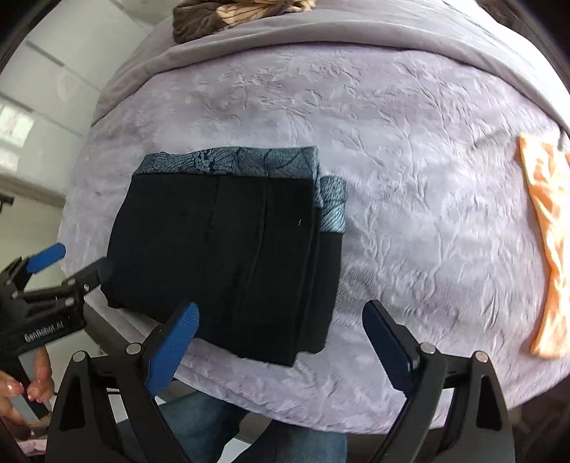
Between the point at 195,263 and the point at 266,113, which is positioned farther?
the point at 266,113

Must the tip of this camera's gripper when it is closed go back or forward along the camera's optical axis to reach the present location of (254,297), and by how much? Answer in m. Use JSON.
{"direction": "forward", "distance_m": 0.060}

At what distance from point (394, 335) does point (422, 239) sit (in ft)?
0.560

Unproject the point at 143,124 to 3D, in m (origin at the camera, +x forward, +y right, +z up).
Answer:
(0.375, -0.317, 0.272)

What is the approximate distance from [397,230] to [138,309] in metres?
0.316

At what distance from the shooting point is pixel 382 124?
24.7cm

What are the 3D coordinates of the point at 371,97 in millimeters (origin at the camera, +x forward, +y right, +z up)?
(250, 132, 213)

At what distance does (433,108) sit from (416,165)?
113mm

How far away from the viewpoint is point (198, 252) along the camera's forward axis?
8.31 inches

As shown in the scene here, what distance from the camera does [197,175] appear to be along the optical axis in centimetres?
23.3

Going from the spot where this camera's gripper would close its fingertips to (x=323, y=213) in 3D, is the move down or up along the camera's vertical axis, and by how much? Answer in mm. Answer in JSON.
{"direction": "up", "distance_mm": 65}

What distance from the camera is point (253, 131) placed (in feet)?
0.980

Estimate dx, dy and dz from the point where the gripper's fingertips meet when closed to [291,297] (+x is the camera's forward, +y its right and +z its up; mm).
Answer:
(54, 8, -10)

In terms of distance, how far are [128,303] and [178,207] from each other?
5.49 inches

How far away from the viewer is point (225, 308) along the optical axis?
191 millimetres

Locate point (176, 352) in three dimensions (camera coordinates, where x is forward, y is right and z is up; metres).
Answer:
(0.084, -0.048, -0.050)

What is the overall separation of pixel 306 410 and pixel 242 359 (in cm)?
9.7

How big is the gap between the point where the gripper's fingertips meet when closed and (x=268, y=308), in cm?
6.0

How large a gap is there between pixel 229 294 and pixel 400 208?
0.667 ft

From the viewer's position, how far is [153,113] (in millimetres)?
369

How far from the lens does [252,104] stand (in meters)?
0.302

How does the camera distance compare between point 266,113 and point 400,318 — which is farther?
point 266,113

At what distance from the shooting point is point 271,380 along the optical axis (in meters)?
0.216

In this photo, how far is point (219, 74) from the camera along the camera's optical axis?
1.094 feet

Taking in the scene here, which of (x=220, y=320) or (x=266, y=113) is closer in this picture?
(x=220, y=320)
